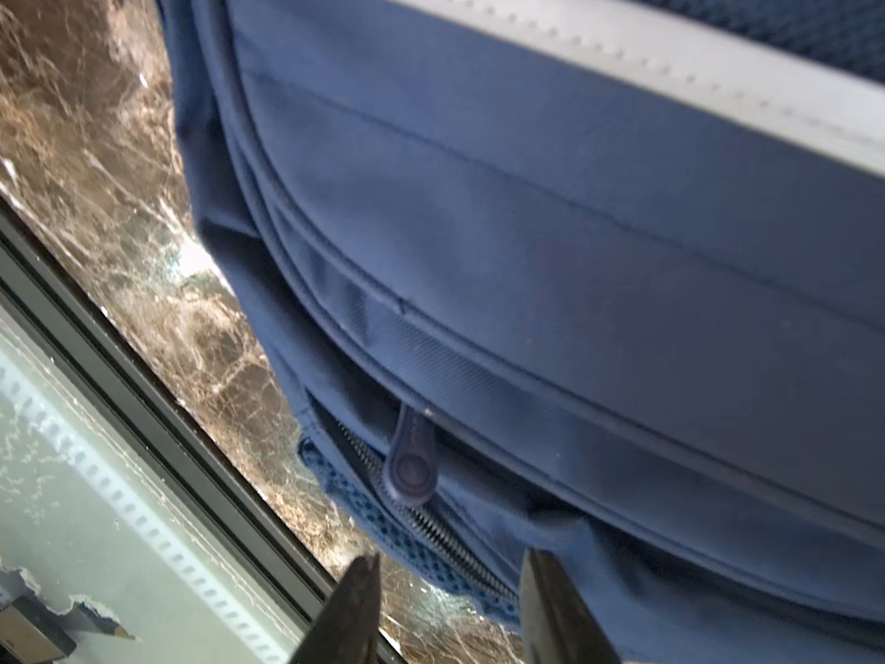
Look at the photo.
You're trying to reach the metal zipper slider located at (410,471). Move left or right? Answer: left
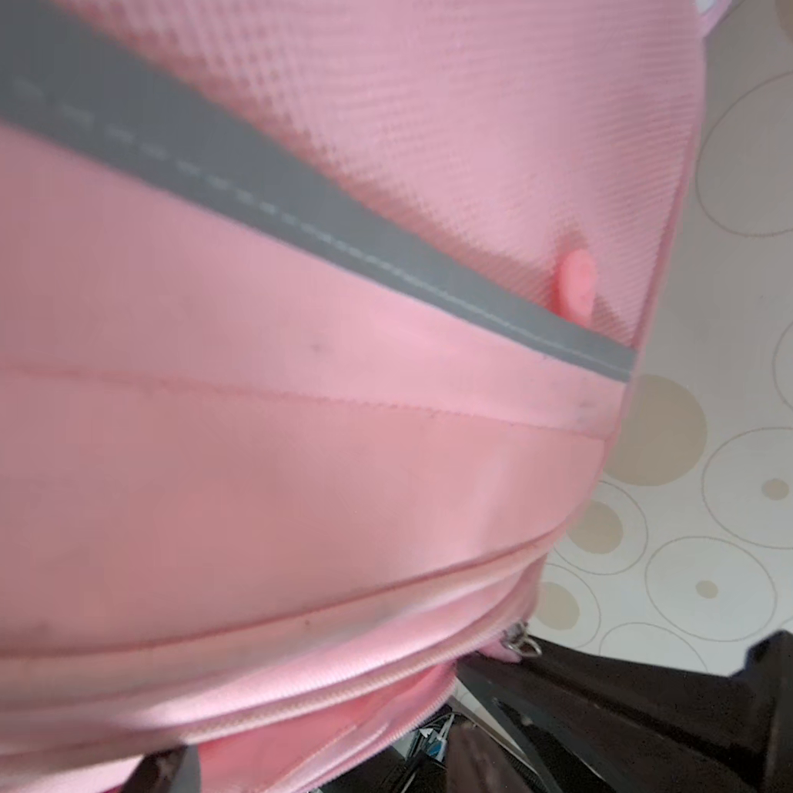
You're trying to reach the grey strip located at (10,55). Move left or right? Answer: left
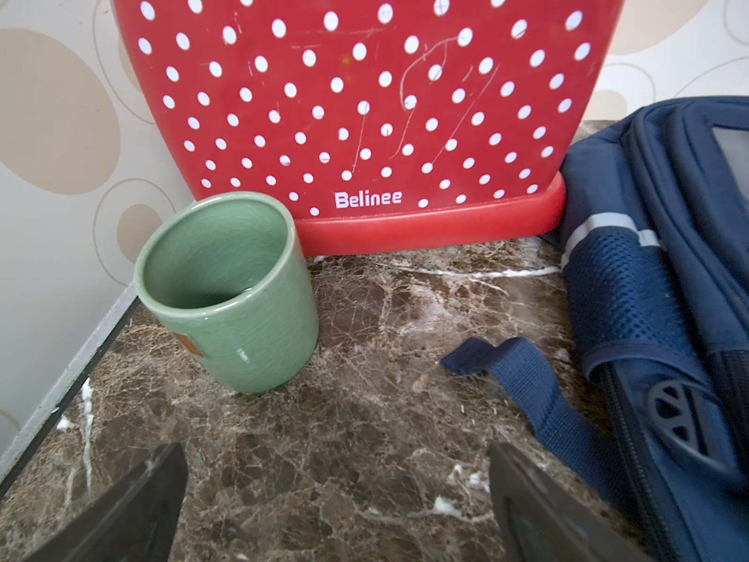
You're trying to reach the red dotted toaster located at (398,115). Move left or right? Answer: right
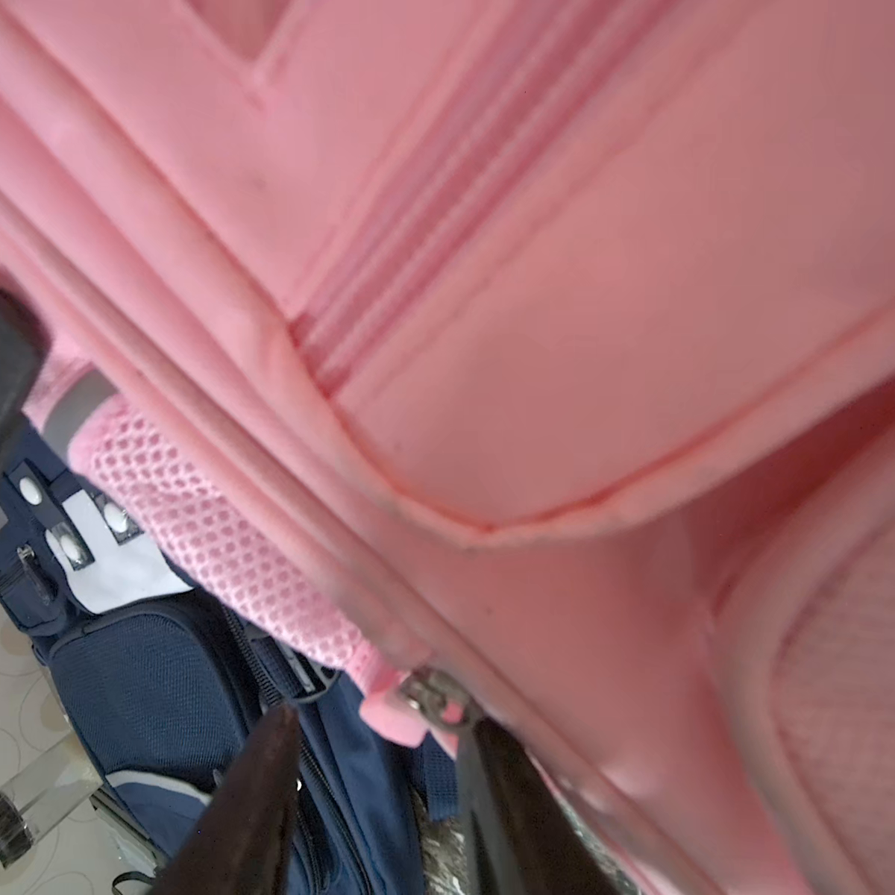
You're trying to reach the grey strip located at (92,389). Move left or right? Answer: left
